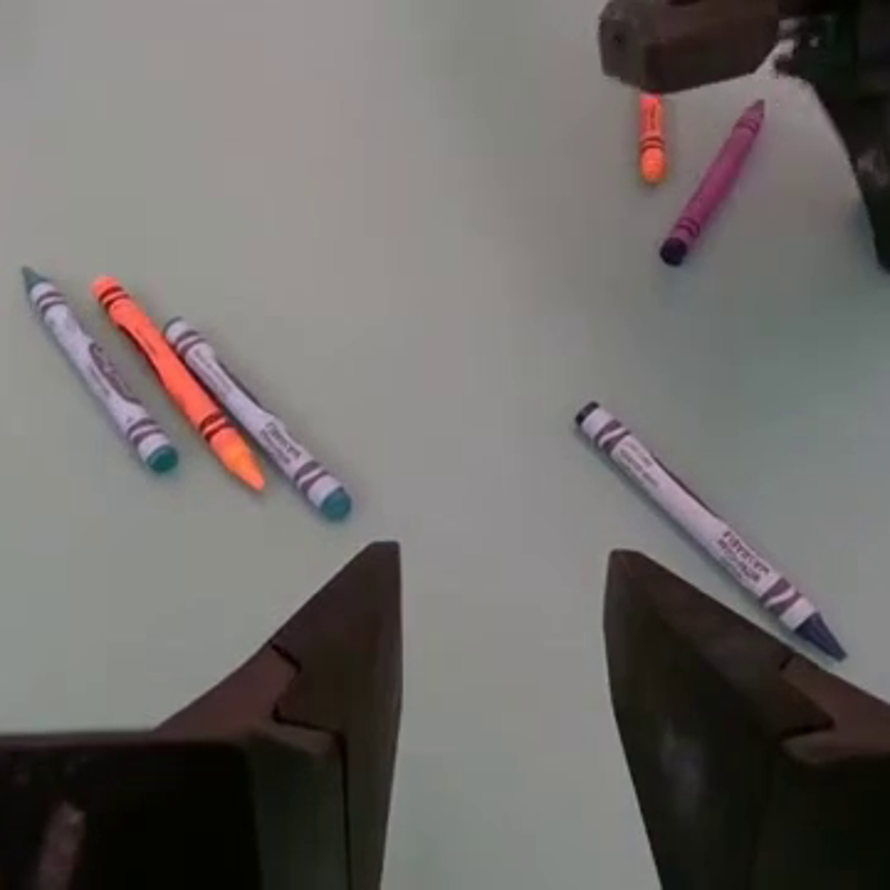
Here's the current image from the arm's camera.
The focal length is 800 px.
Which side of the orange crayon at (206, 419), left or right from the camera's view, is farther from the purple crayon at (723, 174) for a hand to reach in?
Left.
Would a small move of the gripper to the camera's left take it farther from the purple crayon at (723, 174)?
Yes.
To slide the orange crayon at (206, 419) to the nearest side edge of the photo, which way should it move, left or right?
Left.
